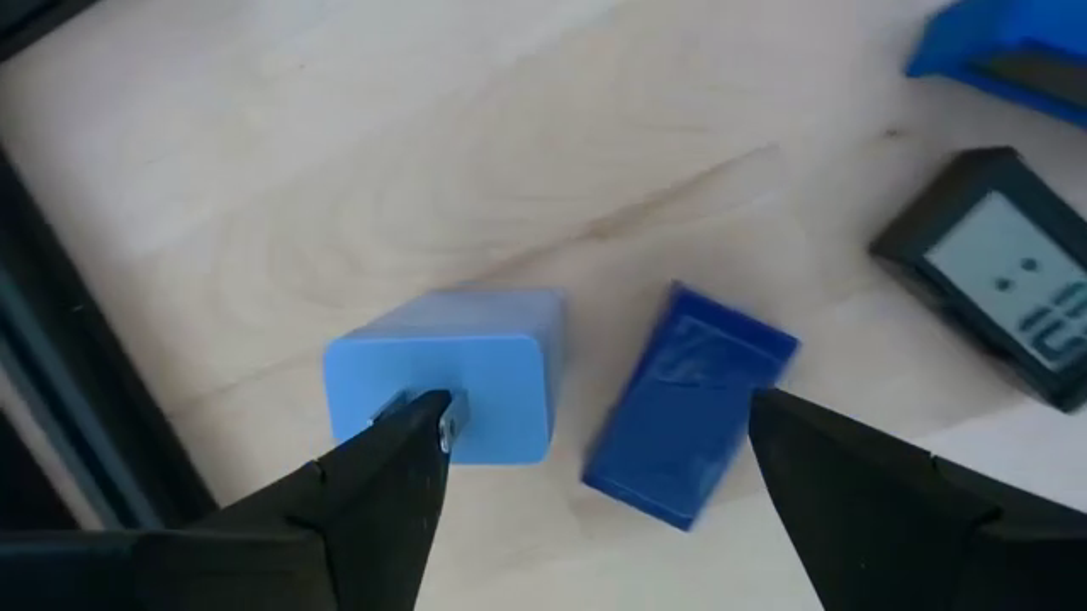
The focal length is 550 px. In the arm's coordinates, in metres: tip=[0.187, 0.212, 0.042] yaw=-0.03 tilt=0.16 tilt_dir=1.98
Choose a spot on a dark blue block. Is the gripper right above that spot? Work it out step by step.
Dark blue block: at (690, 404)
Where the gripper would land: (596, 343)
Gap right in the image ≈ 0.024 m
Gap up in the image ≈ -0.013 m
Image right, in the arm's axes = (cos(yaw), sin(yaw)) = (cos(-0.03), sin(-0.03)) = (1.000, -0.030)
Image up, in the arm's axes = (-sin(yaw), cos(yaw)) = (0.030, 1.000)
Move = gap right × image right + gap up × image up = 0.024 × (1.000, -0.030) + (-0.013) × (0.030, 1.000) = (0.024, -0.014) m
Target = tip + move = (0.187, 0.212) + (0.024, -0.014) = (0.211, 0.198) m
Length of the move = √(0.024² + (-0.014)²) = 0.028 m
Lined up (within 0.02 m)? 0.028 ≥ 0.02, so no
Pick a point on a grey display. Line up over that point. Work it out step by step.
Grey display: at (1004, 270)
Where the gripper would land: (596, 343)
Gap right in the image ≈ 0.097 m
Gap up in the image ≈ 0.023 m
Image right, in the arm's axes = (cos(yaw), sin(yaw)) = (cos(-0.03), sin(-0.03)) = (1.000, -0.030)
Image up, in the arm's axes = (-sin(yaw), cos(yaw)) = (0.030, 1.000)
Move = gap right × image right + gap up × image up = 0.097 × (1.000, -0.030) + 0.023 × (0.030, 1.000) = (0.098, 0.020) m
Target = tip + move = (0.187, 0.212) + (0.098, 0.020) = (0.285, 0.232) m
Length of the move = √(0.098² + 0.020²) = 0.100 m
Lined up to begin with (within 0.02 m)? 0.100 ≥ 0.02, so no
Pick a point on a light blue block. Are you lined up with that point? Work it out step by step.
Light blue block: at (452, 377)
Where the gripper would land: (596, 343)
Gap right in the image ≈ -0.028 m
Gap up in the image ≈ 0.006 m, after correcting for the viewing angle (in raw pixels, the point is below the landing spot)
Image right, in the arm's axes = (cos(yaw), sin(yaw)) = (cos(-0.03), sin(-0.03)) = (1.000, -0.030)
Image up, in the arm's axes = (-sin(yaw), cos(yaw)) = (0.030, 1.000)
Move = gap right × image right + gap up × image up = -0.028 × (1.000, -0.030) + 0.006 × (0.030, 1.000) = (-0.028, 0.007) m
Target = tip + move = (0.187, 0.212) + (-0.028, 0.007) = (0.159, 0.219) m
Length of the move = √((-0.028)² + 0.007²) = 0.029 m
Lined up (within 0.02 m)? 0.029 ≥ 0.02, so no
